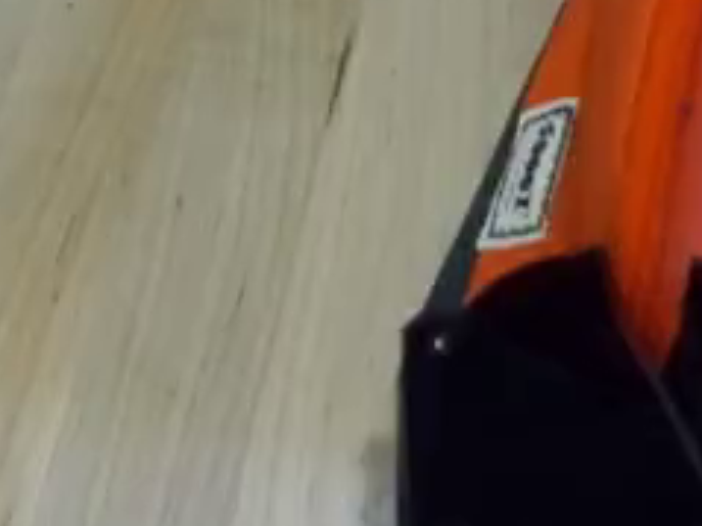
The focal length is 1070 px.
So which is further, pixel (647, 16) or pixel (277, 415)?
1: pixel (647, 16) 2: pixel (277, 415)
2
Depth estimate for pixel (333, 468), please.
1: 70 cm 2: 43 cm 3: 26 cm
3
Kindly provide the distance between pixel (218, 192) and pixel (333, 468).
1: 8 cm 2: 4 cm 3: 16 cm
1
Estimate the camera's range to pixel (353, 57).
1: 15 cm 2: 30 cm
2
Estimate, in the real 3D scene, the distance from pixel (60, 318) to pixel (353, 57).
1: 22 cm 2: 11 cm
2
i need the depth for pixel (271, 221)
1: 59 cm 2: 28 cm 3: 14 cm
2
